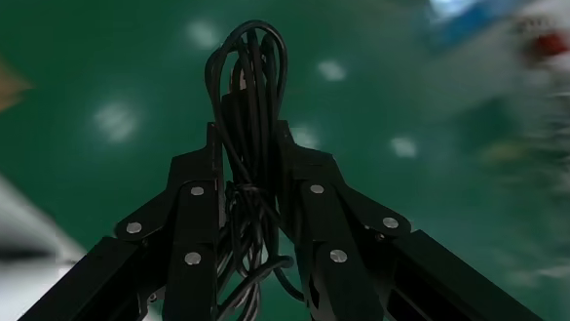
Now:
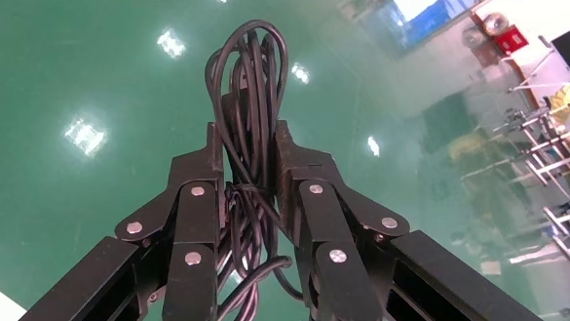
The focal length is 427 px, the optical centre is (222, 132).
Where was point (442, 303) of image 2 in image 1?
on the gripper
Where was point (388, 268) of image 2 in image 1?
on the gripper
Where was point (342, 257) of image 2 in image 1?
on the gripper
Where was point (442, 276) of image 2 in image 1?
on the gripper
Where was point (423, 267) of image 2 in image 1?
on the gripper
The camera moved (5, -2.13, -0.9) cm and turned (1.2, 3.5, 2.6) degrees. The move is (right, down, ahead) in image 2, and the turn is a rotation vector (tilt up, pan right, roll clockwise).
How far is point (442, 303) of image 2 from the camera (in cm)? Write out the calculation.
Same point in image 1: it moves with the camera, so can't triangulate
Depth by eye ≈ 8.1 cm
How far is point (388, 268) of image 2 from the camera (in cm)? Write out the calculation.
Same point in image 1: it moves with the camera, so can't triangulate
Depth by eye ≈ 9.4 cm
